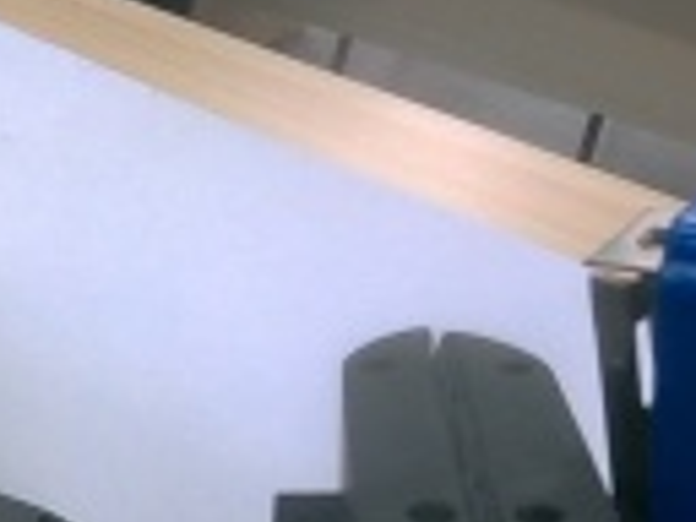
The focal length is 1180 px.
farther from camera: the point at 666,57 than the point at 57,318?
Yes
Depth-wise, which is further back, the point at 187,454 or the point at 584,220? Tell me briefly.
That would be the point at 584,220.
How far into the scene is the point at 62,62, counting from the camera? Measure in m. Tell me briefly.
The point at 62,62 sits about 0.402 metres away.
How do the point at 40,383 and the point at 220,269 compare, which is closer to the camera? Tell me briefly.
It looks like the point at 40,383 is nearer.
